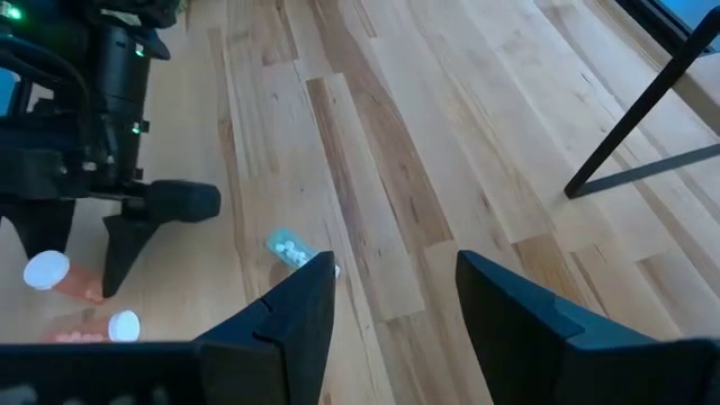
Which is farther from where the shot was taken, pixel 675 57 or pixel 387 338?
pixel 387 338

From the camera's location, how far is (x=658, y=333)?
0.904 ft

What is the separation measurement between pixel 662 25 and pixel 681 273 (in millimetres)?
306

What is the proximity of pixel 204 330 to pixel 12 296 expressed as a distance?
0.574 ft

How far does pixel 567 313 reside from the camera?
6.7 cm

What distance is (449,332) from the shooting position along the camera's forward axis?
0.28m

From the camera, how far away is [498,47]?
43.3 centimetres

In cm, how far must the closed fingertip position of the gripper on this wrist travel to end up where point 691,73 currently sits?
21.6

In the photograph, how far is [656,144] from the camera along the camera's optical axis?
0.36 metres

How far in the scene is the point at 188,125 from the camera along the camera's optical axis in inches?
15.51

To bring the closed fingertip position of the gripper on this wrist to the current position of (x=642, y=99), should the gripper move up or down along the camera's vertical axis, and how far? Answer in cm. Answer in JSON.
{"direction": "up", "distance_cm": 8.5}

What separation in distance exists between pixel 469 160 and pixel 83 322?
367 millimetres

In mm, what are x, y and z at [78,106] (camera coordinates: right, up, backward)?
(-177, 59, -220)

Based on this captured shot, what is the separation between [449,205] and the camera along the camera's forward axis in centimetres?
33.5

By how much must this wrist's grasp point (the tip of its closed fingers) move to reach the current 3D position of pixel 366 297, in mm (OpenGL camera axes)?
(-11, -59, -188)

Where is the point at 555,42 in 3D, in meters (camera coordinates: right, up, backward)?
(0.226, 0.193, -0.434)

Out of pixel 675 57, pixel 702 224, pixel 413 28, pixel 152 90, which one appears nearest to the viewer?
pixel 675 57

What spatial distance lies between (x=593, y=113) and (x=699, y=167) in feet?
0.35

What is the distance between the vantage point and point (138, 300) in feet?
0.99

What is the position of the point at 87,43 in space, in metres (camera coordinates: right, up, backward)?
(-0.170, 0.097, -0.218)

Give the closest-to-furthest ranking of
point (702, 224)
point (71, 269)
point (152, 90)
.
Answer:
point (71, 269), point (702, 224), point (152, 90)

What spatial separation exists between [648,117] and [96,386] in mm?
478

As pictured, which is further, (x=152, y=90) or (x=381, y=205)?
(x=152, y=90)

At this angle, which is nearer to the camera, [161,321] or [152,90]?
[161,321]

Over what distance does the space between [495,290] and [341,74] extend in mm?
385

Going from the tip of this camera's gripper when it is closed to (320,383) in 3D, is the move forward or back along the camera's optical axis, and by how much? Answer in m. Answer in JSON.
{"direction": "back", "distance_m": 0.022}

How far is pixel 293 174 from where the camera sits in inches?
14.08
